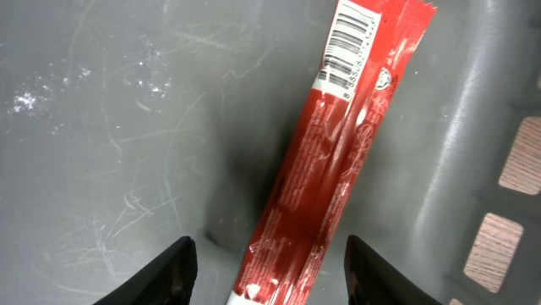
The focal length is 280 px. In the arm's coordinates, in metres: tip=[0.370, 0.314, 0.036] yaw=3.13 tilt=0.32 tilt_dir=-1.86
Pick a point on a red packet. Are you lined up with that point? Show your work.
Red packet: pixel (288, 246)
Where the gripper would land: (266, 240)
Offset right in the image ≈ 0.008 m
Offset up in the image ≈ -0.002 m
Image right, in the arm's axes = (cos(yaw), sin(yaw)) = (cos(3.13), sin(3.13)) = (-1.000, 0.012)
Image up, in the arm's axes = (-sin(yaw), cos(yaw)) = (-0.012, -1.000)
Move = offset right × image right + offset up × image up = 0.008 × (-1.000, 0.012) + (-0.002) × (-0.012, -1.000) = (-0.008, 0.002) m
New position = tip + move = (0.370, 0.314) + (-0.008, 0.002) = (0.362, 0.316) m
Distance to move = √((-0.008)² + 0.002²) = 0.008 m
Lined up (within 0.02 m)? 0.008 < 0.02, so yes
